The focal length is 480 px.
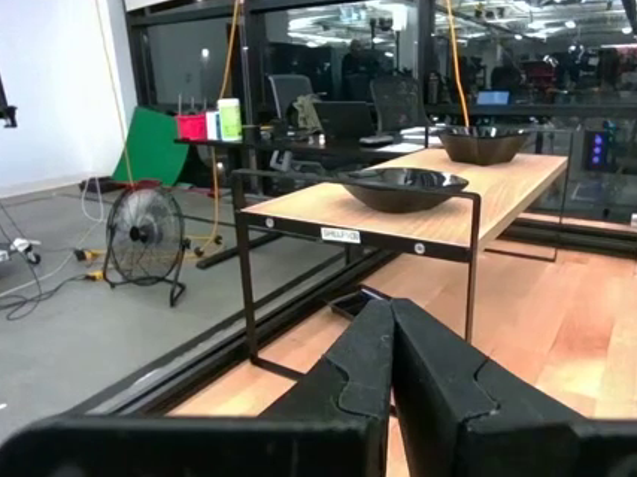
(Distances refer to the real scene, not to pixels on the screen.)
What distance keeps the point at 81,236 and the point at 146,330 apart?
1935mm

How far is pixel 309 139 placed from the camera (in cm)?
281.7

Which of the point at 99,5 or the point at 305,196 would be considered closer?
the point at 305,196

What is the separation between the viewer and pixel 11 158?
423.7 centimetres

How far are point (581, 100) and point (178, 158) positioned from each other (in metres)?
3.69

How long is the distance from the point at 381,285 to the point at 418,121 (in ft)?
10.00

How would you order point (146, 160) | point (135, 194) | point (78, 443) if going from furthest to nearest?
1. point (146, 160)
2. point (135, 194)
3. point (78, 443)

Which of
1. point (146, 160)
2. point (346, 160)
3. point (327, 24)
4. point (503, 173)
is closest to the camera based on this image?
point (503, 173)

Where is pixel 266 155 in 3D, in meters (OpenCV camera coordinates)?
(-0.319, -0.513, 3.017)

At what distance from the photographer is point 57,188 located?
483.5 centimetres

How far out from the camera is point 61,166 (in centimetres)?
460.8

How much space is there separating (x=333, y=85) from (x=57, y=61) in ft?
8.20

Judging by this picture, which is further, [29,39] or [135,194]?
[29,39]

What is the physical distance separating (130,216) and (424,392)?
3064 millimetres

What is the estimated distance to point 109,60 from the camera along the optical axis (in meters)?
4.68

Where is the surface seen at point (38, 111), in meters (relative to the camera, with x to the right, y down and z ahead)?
(-2.449, -1.117, 4.335)

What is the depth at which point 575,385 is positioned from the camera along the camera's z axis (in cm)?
39.3

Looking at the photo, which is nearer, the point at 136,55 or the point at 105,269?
the point at 105,269

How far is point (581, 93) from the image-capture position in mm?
3255

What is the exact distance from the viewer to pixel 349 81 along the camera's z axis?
3828mm

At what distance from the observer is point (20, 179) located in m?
4.34

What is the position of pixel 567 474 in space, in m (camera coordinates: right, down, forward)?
(0.018, 0.018, 0.034)

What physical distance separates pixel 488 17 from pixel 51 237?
375.3cm
